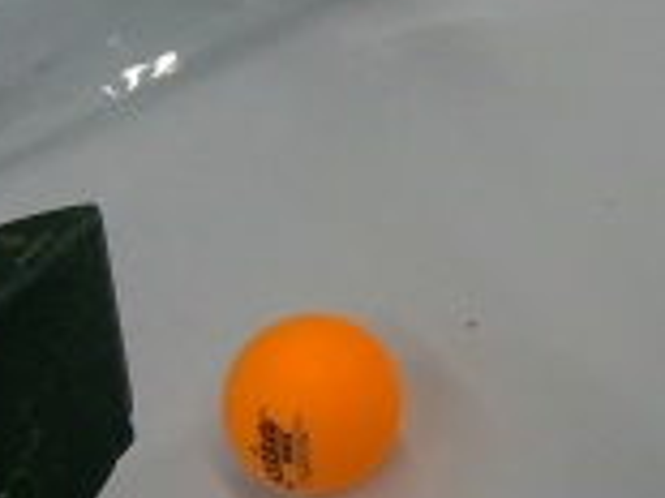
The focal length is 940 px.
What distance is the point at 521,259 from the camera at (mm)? 260 millimetres
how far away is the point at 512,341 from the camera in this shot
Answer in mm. 242 millimetres
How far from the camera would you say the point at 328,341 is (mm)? 206 millimetres
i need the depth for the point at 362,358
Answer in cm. 20.4 centimetres
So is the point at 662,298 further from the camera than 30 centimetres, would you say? no
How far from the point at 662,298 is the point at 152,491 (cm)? 13.9 centimetres
